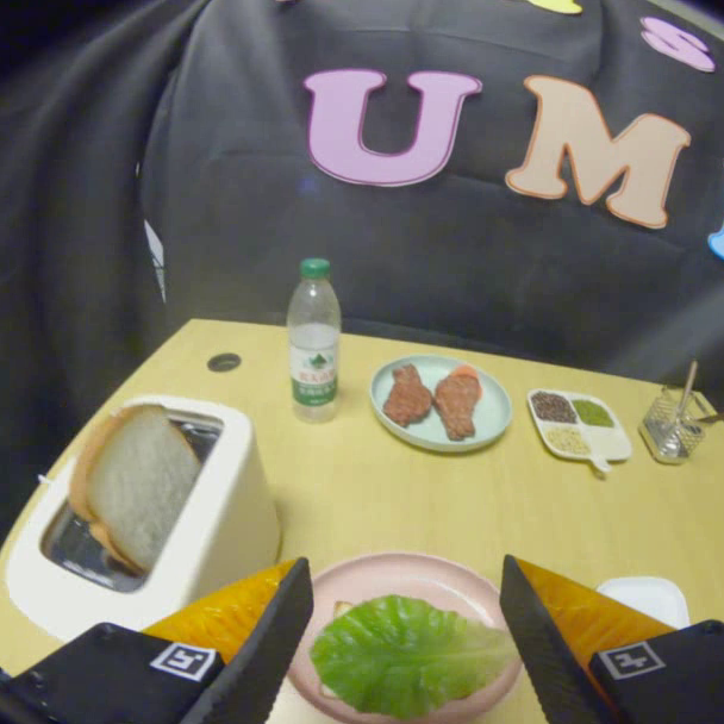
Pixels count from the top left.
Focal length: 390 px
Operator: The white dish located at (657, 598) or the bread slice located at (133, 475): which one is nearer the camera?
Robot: The bread slice is closer.
